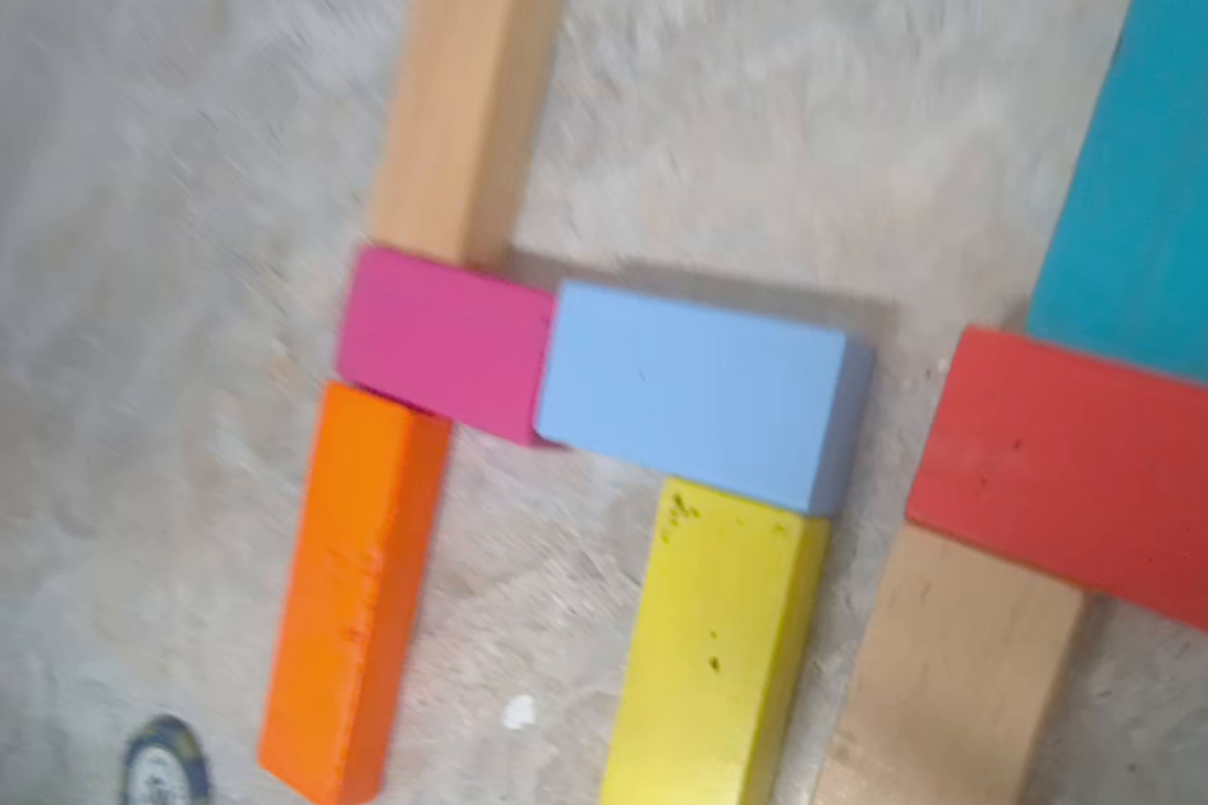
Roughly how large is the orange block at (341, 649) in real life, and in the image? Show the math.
Real span ≈ 8.8 cm
Opposite edges: (312, 799), (390, 402)
Span in pixels = √((390 - 312)² + (799 - 402)²) = 405 px
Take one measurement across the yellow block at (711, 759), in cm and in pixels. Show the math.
Real span ≈ 3.0 cm
Opposite edges: (613, 738), (773, 773)
Span in pixels = √((773 - 613)² + (773 - 738)²) = 164 px
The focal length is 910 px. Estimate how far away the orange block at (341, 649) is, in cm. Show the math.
Distance from the camera = focal length × real span / span in pixels = 910 × 8.8 / 405 = 19.8 cm
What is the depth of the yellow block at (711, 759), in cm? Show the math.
Distance from the camera = focal length × real span / span in pixels = 910 × 3.0 / 164 = 16.6 cm
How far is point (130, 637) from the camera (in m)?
0.271
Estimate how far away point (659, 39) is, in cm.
18.2
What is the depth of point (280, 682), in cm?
21.6
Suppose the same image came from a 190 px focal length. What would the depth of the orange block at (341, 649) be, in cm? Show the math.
Distance from the camera = focal length × real span / span in pixels = 190 × 8.8 / 405 = 4.1 cm
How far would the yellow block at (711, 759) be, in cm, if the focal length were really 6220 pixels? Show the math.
Distance from the camera = focal length × real span / span in pixels = 6220 × 3.0 / 164 = 113.8 cm
